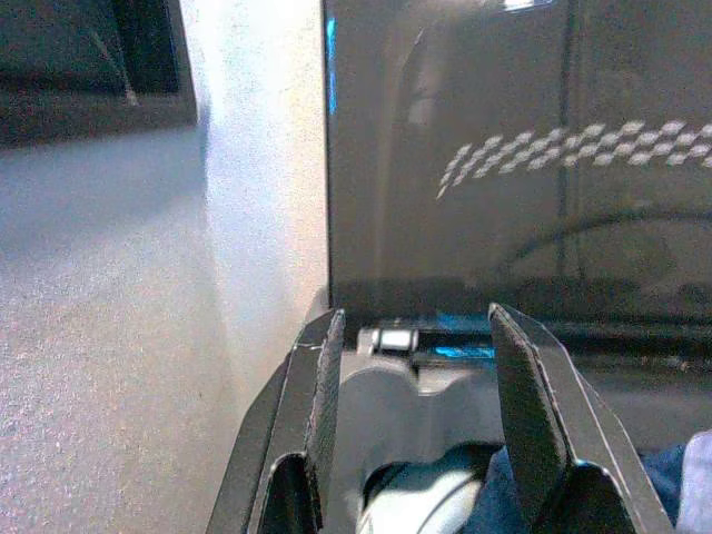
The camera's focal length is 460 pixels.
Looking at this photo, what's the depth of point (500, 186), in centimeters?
About 31.0cm.
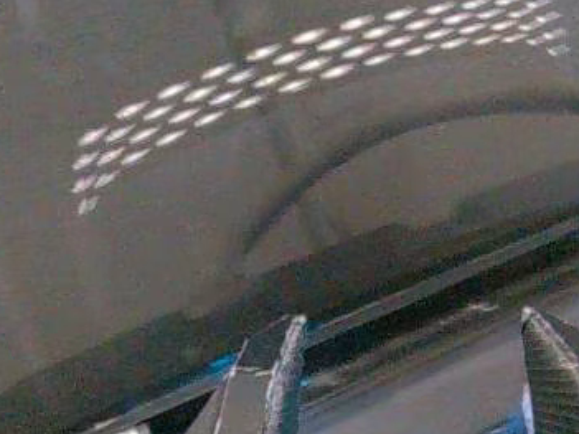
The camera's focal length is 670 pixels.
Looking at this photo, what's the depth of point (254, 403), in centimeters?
About 8.1cm.
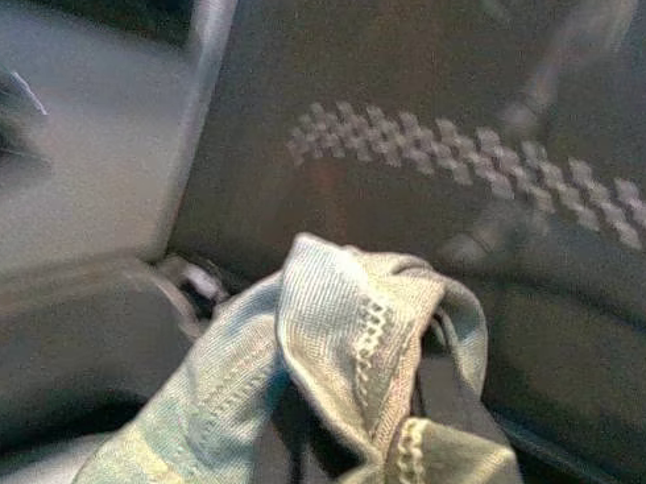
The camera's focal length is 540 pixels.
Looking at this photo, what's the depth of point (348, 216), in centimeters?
About 33.1cm.
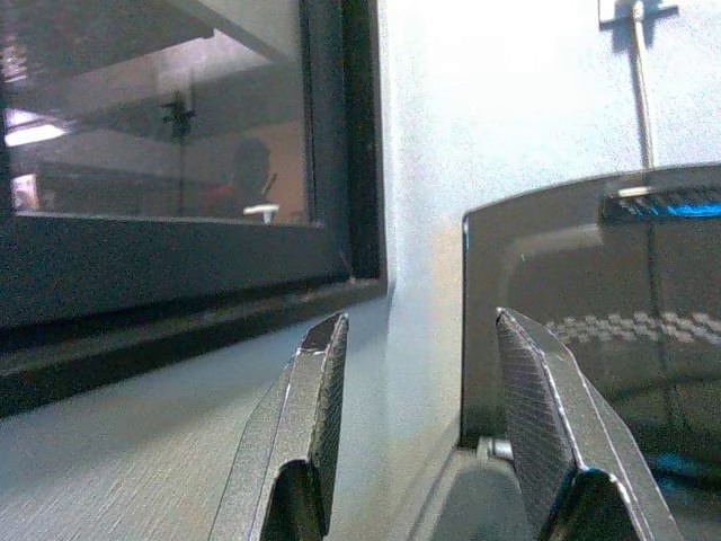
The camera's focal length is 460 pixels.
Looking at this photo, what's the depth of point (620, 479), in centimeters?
About 6.4cm.
